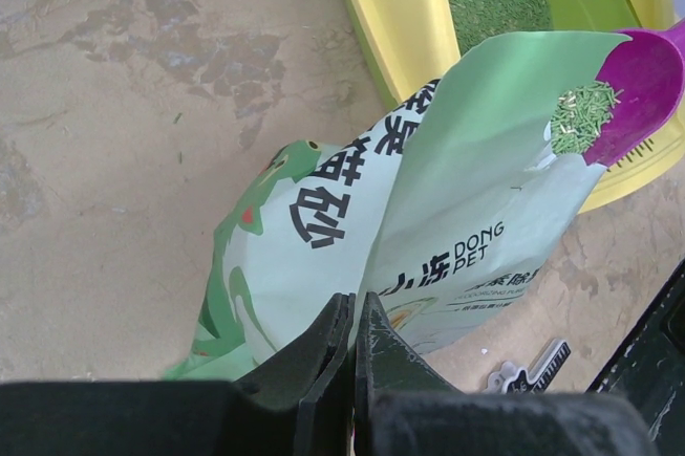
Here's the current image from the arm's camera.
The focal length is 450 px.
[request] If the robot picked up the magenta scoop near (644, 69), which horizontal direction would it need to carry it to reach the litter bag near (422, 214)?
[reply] left
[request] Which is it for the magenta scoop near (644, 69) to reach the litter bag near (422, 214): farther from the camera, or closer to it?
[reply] closer
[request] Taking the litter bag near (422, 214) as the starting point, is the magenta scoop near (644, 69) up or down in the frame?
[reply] up
